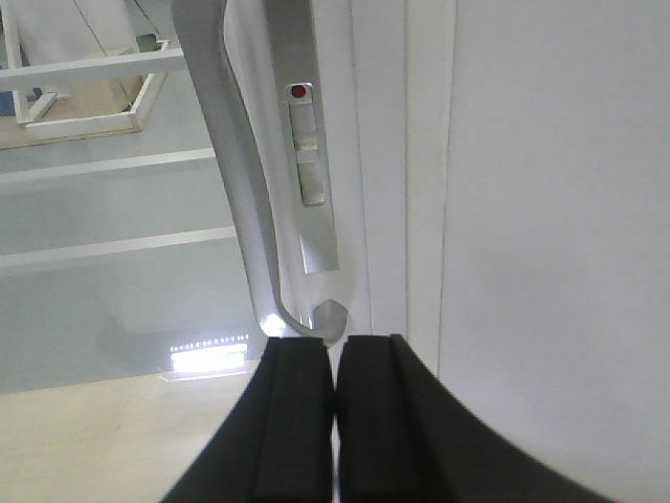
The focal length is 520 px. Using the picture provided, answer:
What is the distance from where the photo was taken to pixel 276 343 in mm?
106

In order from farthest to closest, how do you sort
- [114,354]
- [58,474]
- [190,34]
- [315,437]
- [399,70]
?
1. [114,354]
2. [58,474]
3. [399,70]
4. [190,34]
5. [315,437]

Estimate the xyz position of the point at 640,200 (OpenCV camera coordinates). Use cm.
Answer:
(22.6, -2.6, 38.8)

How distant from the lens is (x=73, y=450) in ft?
3.85

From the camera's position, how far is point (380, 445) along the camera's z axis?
81 millimetres

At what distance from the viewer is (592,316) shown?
0.46m

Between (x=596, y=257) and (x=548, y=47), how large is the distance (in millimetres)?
188

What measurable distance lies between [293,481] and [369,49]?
255 millimetres

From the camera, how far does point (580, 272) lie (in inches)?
16.84

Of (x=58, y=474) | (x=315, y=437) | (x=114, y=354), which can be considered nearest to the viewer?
(x=315, y=437)

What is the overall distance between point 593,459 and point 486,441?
63.2 cm

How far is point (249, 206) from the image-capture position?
0.28 m

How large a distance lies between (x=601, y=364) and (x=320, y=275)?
0.31 m

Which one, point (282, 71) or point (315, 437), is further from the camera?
point (282, 71)

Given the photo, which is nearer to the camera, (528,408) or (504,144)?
(504,144)

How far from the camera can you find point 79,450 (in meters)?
1.17

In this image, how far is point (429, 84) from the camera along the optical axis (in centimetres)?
30.5

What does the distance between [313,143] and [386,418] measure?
0.25 meters

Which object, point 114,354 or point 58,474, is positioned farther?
point 114,354

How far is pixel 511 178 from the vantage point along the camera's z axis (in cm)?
36.2

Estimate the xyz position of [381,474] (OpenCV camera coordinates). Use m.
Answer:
(0.007, 0.034, 0.075)

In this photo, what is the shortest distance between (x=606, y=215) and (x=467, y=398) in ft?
0.75

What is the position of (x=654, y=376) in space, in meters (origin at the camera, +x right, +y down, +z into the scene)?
(0.318, 0.141, 0.521)
